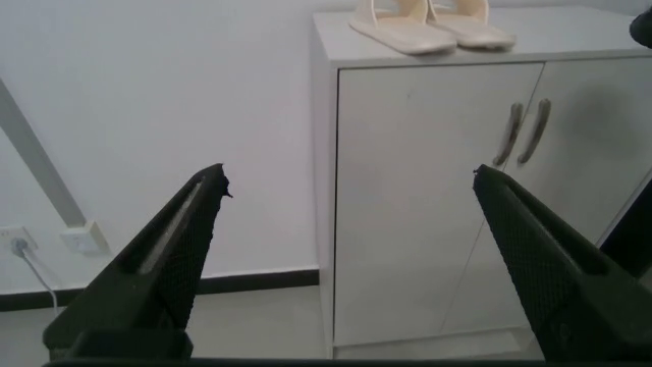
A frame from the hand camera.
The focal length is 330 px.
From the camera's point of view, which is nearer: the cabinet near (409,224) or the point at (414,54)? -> That's the point at (414,54).
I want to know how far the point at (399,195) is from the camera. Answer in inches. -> It's roughly 16.2 in from the lens.
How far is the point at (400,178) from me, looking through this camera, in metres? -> Depth: 0.395 m.
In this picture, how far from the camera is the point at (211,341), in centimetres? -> 73.7 cm or so.
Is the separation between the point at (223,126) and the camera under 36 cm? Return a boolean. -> false
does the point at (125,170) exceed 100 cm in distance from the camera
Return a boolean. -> false
